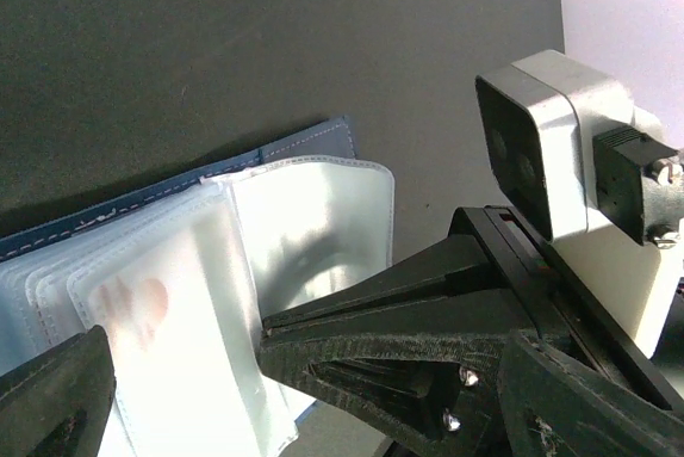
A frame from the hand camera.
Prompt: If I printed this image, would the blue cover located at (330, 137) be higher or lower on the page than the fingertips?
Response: higher

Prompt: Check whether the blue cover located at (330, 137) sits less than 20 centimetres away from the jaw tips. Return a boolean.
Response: true

